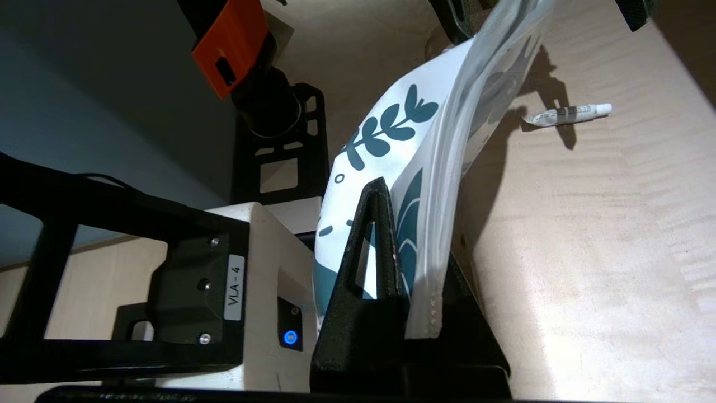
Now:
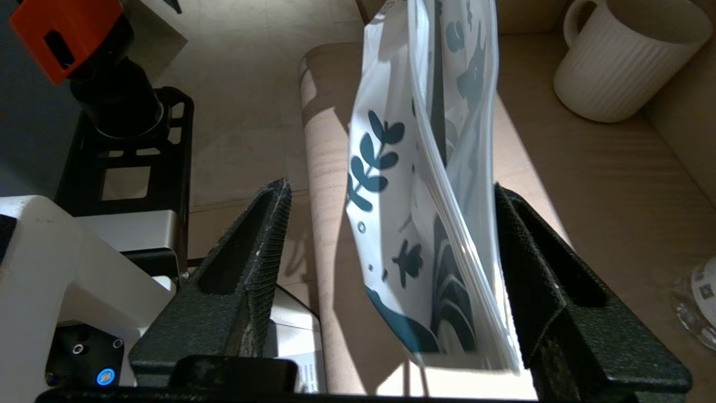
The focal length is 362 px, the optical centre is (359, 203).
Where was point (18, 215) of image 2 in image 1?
[249, 219]
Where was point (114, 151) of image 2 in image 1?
[267, 149]
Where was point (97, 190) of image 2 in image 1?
[259, 183]
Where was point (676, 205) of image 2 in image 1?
out of view
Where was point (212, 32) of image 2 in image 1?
[315, 16]
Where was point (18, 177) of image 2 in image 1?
[187, 173]
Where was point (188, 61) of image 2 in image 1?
[297, 50]
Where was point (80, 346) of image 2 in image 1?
hidden
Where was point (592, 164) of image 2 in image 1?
out of view
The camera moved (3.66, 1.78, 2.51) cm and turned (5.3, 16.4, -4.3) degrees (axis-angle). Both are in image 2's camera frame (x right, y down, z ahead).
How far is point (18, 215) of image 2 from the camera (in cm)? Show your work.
Same point in image 1: (249, 219)
Lens distortion: small
Without the rotation = (249, 219) rotated by (-5.3, -16.4, 4.3) degrees = (117, 244)
Shift in x = 117 - 18 = 99 px
Pixels from centre = 117 - 359 = -242 px
Depth = (focal length · move right - pixels from centre · move ahead) / shift = (362 · 3.66 - (-242) · 2.51) / 99 = (1324.92 - (-607.42)) / 99 = 1932.34 / 99 = 19.5 cm
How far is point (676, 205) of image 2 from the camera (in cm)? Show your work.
Same point in image 1: out of view, so can't triangulate
Depth by eye ≈ 31.9 cm
